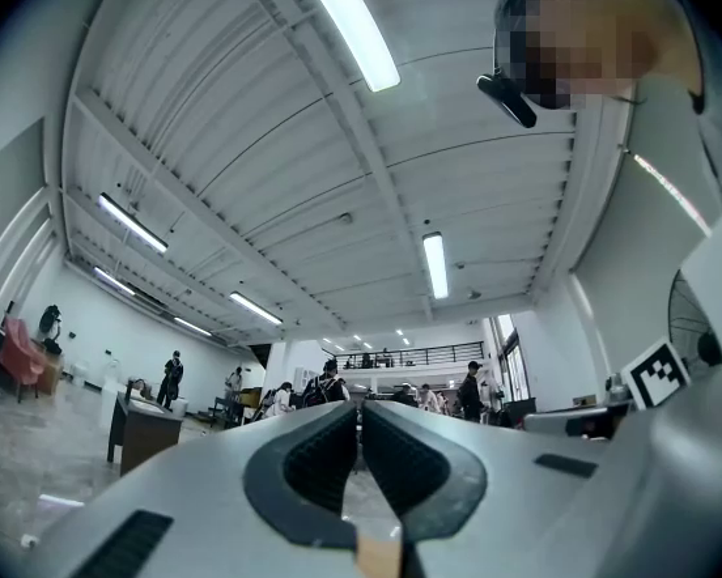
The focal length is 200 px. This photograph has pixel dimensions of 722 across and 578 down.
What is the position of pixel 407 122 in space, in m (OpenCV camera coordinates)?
(0.359, -1.283, 1.246)

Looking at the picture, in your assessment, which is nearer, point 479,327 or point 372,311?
point 372,311

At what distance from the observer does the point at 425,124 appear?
4.089 ft

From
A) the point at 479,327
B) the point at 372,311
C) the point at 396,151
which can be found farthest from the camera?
the point at 479,327

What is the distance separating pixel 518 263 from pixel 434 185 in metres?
1.833

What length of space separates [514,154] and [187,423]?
24.946 feet

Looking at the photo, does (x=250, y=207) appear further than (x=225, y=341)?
No

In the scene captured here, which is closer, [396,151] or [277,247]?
[396,151]

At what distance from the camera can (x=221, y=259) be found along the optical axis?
104.31 inches

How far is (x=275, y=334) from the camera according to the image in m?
4.672

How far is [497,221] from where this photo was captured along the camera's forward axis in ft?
6.264

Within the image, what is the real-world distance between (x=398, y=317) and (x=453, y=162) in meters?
2.925

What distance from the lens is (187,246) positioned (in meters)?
2.375

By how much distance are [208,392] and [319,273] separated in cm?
531.7

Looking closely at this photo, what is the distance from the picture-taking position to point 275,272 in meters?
2.715

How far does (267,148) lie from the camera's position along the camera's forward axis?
4.653ft

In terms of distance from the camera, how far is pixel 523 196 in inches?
63.00

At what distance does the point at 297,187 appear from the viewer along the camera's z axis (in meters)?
1.753

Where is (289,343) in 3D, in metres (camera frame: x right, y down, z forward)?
(-1.756, 1.331, 4.537)

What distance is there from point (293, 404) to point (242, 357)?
8.817ft

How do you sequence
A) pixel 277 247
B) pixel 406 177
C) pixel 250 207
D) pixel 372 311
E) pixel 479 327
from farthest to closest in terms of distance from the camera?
pixel 479 327 > pixel 372 311 > pixel 277 247 > pixel 250 207 > pixel 406 177

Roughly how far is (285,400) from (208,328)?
3.172 meters

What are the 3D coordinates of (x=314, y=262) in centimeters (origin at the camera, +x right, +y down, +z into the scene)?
(-64.2, -37.6, 266.8)
